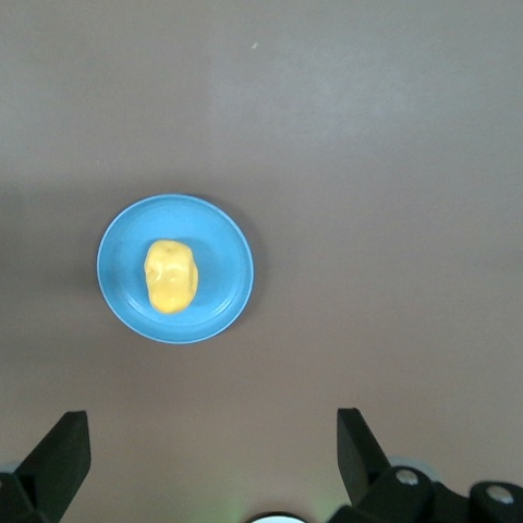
Tell me the horizontal and vertical moves to align the end effector with the blue plate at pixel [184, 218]. Round it. That's 2 inches to the left and 3 inches up.
From the camera's perspective on the wrist, up or down to point at the yellow potato? Up, as the camera sees it.
From the jaws, how far left or right is the yellow potato? Round it. Something like 3 inches to the left.
What forward distance along the gripper's axis separates the fingertips from the blue plate? Round it. Approx. 15 inches.
